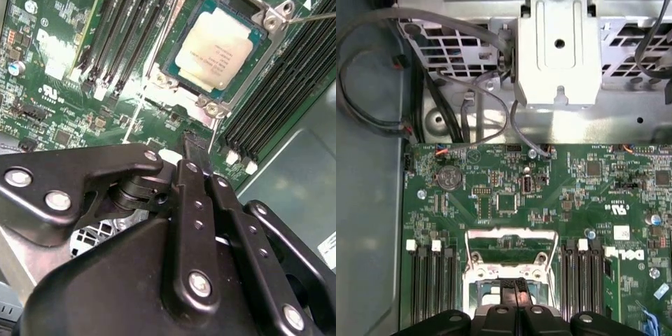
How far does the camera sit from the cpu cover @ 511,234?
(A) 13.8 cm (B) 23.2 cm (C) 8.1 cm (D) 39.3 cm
B
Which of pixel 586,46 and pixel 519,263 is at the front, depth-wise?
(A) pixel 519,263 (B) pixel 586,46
B
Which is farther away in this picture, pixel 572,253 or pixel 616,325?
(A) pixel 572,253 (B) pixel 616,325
A
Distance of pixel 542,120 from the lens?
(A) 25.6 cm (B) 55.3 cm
A
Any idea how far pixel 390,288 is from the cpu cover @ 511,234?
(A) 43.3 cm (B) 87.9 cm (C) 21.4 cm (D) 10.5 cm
D
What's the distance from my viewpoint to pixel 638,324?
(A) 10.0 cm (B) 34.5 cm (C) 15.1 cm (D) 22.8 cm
D
